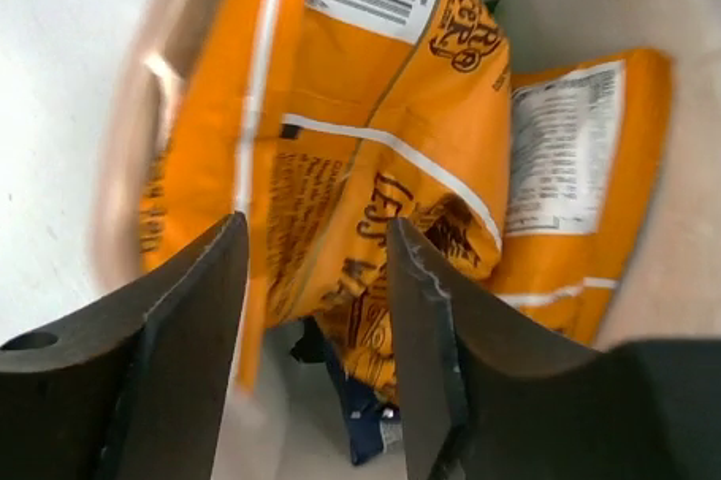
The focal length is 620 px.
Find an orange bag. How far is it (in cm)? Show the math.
Position in the image: (344, 106)
Opposite edges: (203, 46), (505, 165)
Apparent size = √((505 - 203)² + (165 - 46)²) = 325 px
Physical size ≈ 9.6 cm
Distance from the camera = focal length · physical size / apparent size = 620 · 9.6 / 325 = 18.3 cm
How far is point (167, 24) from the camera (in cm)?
17.2
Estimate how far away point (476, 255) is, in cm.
19.7
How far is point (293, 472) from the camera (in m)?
0.222
